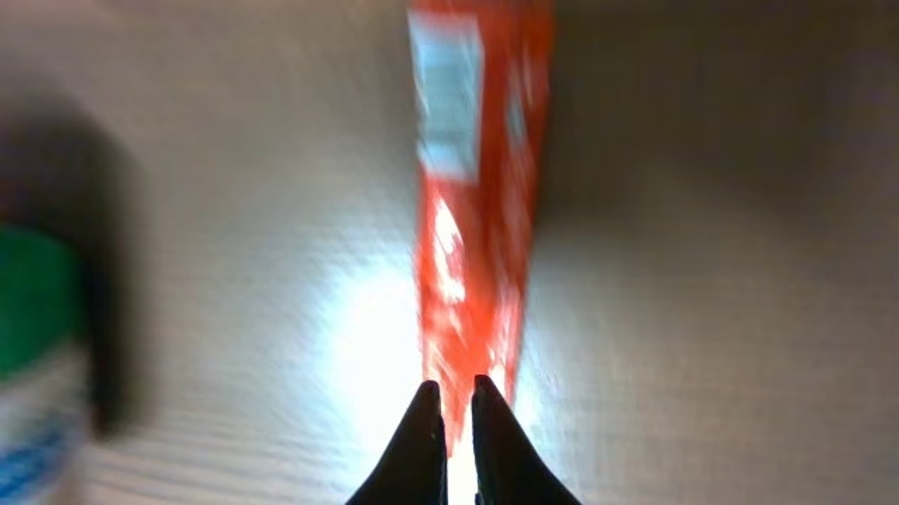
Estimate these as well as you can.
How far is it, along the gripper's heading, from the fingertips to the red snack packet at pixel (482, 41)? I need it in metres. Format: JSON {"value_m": 0.049}
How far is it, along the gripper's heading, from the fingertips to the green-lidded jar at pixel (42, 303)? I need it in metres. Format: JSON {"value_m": 0.030}
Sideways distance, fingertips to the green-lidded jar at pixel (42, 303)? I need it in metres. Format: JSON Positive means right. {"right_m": -0.106}
